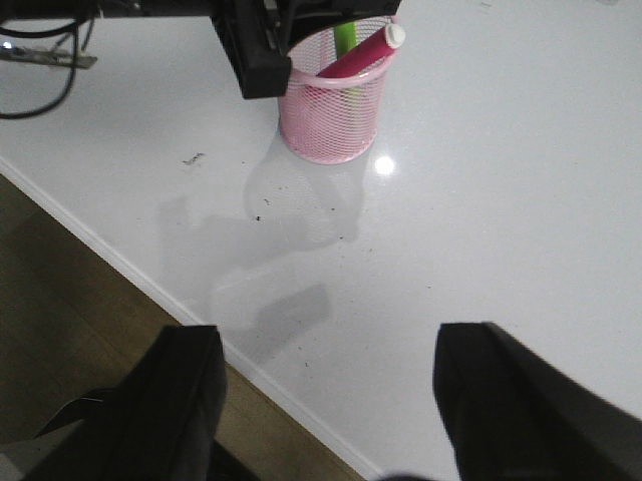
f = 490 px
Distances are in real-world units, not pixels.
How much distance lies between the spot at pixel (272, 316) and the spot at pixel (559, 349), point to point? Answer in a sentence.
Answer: The distance from the spot at pixel (272, 316) to the spot at pixel (559, 349) is 0.195 m.
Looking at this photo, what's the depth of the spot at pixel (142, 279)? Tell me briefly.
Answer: The depth of the spot at pixel (142, 279) is 0.353 m.
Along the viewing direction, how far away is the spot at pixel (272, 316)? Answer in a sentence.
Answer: The spot at pixel (272, 316) has a depth from the camera of 0.342 m.
